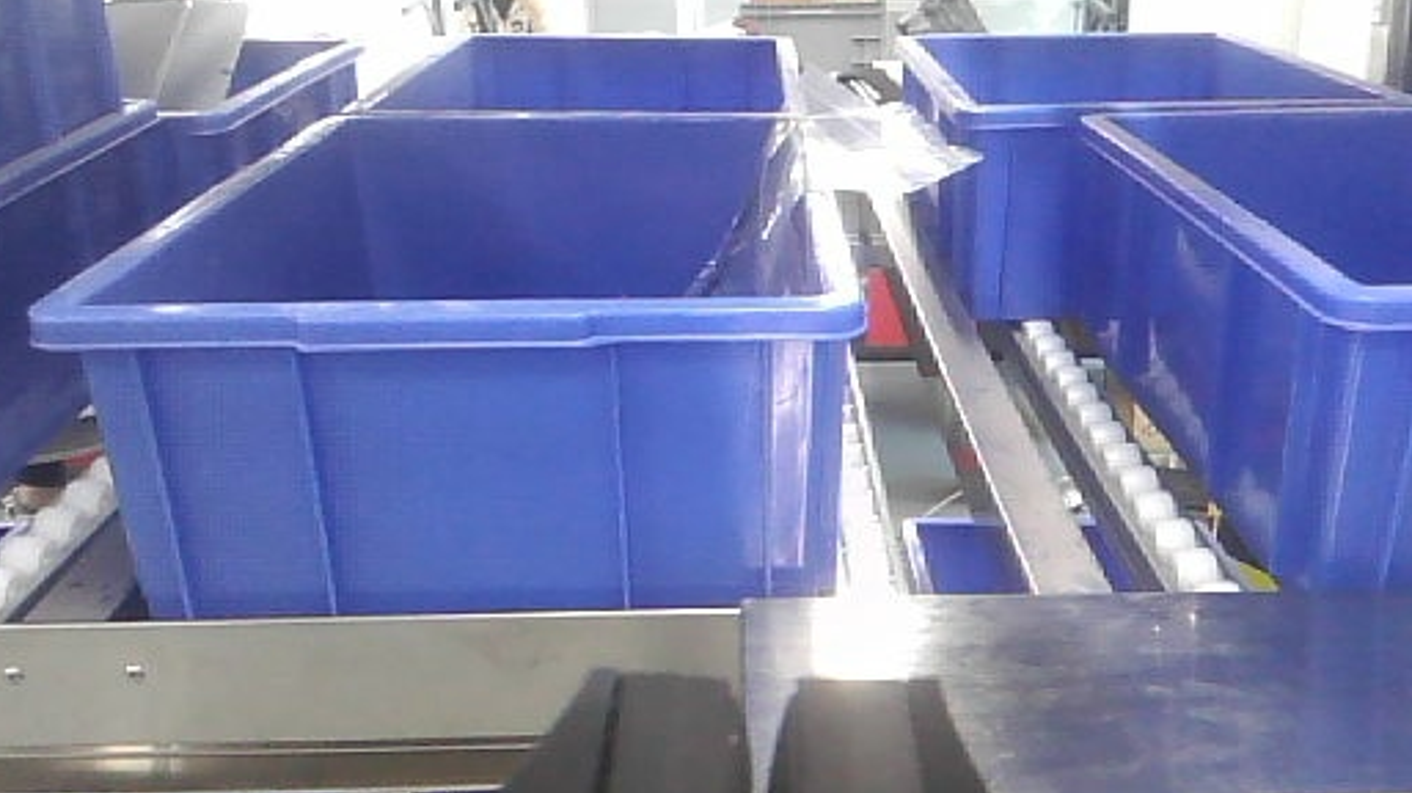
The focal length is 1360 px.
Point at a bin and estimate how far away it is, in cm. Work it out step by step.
Pixel: (419, 370)
Edges: (90, 370), (846, 354)
Span in pixels = sqrt((846 - 90)^2 + (370 - 354)^2) = 756 px
True span ≈ 31.4 cm
Distance from the camera = focal length * true span / span in pixels = 1360 * 31.4 / 756 = 56.5 cm
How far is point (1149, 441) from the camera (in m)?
0.847
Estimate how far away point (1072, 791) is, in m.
0.443
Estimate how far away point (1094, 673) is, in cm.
52.2
